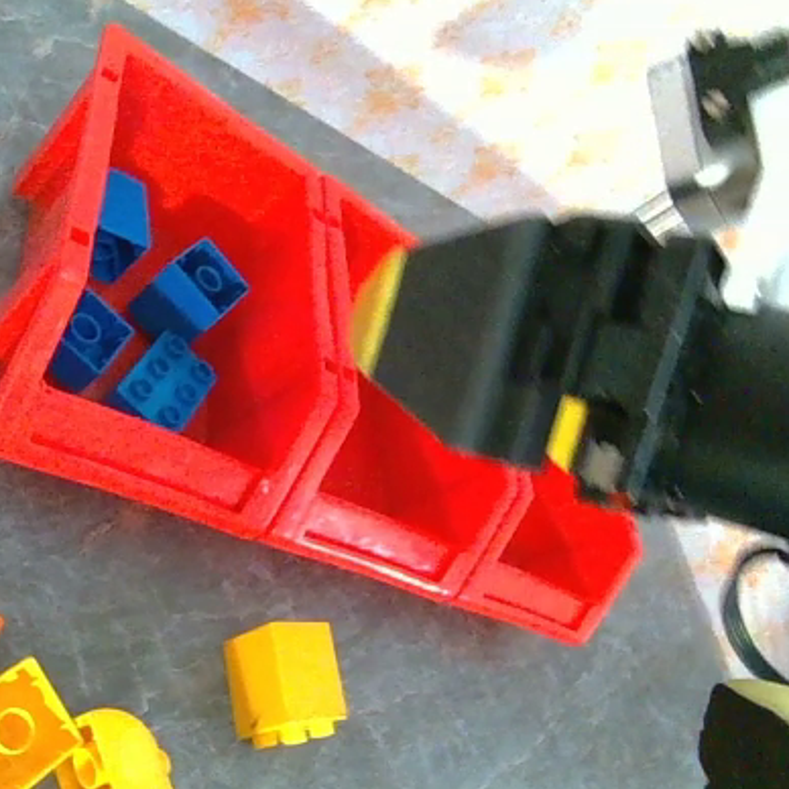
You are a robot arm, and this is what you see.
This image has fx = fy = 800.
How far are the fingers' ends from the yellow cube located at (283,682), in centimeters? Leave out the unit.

21.5

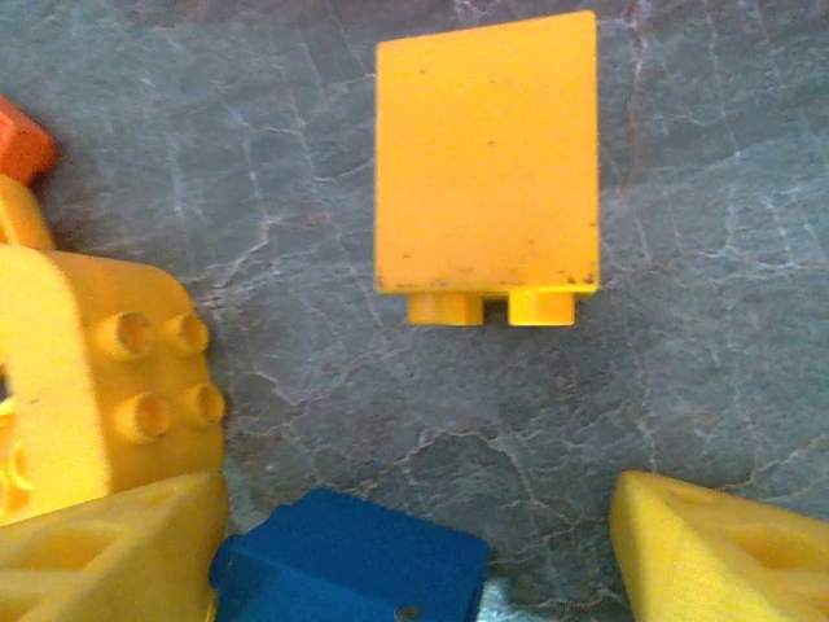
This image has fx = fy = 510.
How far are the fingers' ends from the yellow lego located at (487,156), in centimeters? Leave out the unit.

6.1

